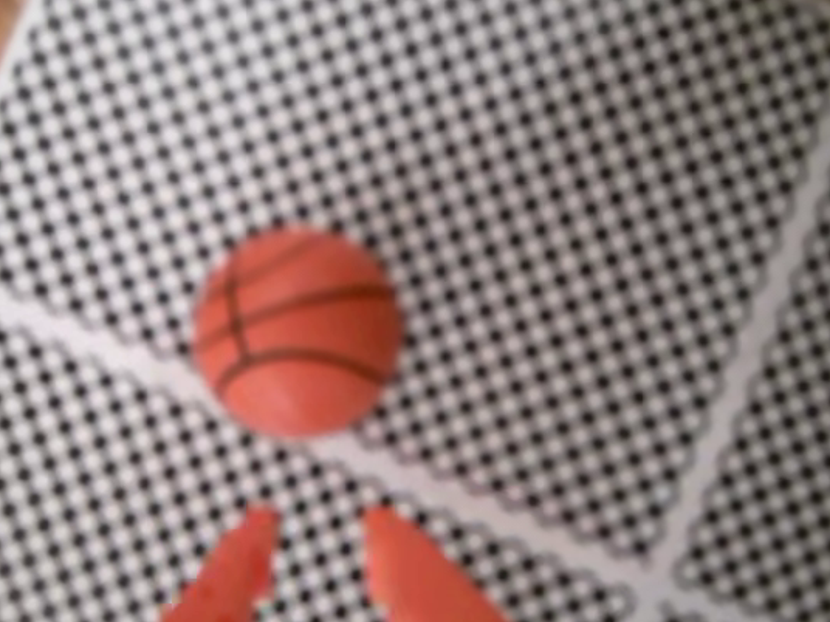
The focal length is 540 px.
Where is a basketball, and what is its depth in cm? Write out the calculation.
Pixel: (298, 333)
Opposite edges: (298, 229), (298, 437)
Size in the image = 437 - 229 = 208 px
True size ≈ 5.2 cm
Distance = focal length × true size / size in the image = 540 × 5.2 / 208 = 13.5 cm
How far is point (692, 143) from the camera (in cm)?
18.5
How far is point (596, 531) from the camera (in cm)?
19.0
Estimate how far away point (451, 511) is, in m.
0.18
